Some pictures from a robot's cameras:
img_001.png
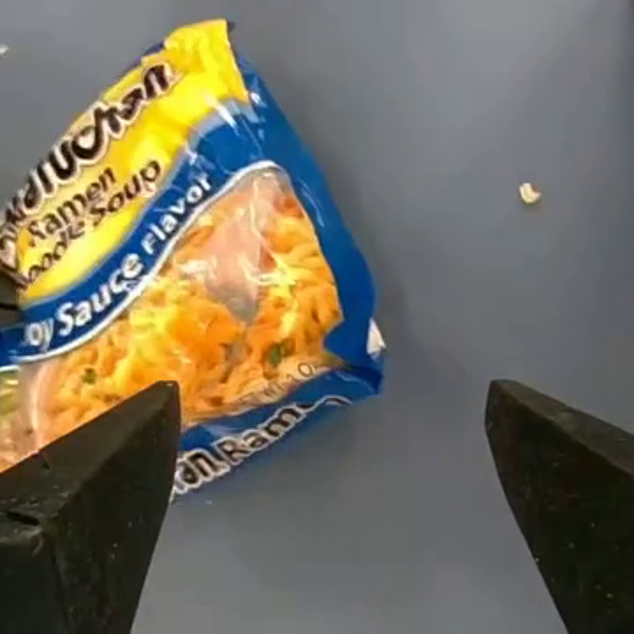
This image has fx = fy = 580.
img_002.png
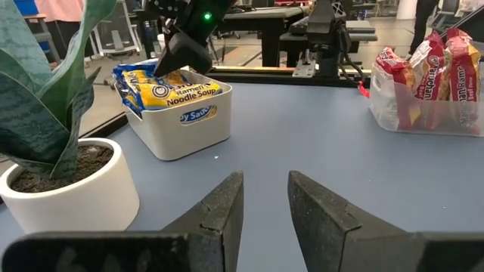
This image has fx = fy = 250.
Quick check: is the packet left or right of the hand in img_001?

Left.

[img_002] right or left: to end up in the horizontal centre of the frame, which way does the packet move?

Left.

